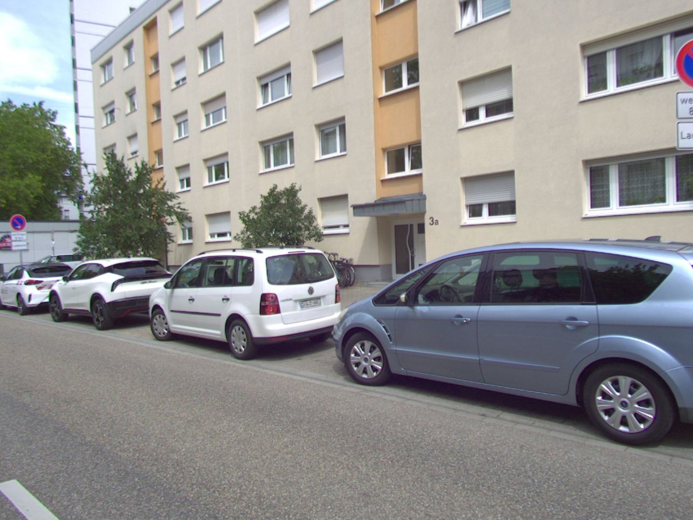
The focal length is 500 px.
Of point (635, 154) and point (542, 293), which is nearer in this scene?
point (542, 293)

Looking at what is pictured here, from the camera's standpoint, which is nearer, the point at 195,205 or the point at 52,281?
the point at 52,281

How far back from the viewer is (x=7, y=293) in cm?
1555

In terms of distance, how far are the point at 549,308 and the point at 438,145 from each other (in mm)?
11496

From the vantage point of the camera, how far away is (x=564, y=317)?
4258mm

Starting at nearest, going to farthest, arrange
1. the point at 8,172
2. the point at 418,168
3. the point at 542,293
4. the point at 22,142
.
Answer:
1. the point at 542,293
2. the point at 418,168
3. the point at 8,172
4. the point at 22,142

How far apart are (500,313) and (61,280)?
11.7 meters

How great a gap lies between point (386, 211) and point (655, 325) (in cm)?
1324

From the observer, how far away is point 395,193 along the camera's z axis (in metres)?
16.9

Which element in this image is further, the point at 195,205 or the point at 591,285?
the point at 195,205

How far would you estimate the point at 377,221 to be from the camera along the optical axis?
17.2m

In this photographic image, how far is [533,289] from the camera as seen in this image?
4.51m

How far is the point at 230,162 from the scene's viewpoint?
23.6 m

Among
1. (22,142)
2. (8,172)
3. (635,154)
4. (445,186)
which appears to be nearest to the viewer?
(635,154)

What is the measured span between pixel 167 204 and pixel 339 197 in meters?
14.0

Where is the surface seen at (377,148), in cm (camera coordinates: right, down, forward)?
(107, -370, 1712)

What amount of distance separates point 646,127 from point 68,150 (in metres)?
55.4

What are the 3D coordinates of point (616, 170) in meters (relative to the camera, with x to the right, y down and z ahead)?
(6.46, -2.08, 11.87)

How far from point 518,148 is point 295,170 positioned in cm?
956

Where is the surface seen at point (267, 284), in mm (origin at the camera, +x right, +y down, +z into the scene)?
(-1128, 341, 7220)

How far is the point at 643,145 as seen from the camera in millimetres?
11314

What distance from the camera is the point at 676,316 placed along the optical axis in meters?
3.74

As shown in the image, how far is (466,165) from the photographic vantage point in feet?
47.7
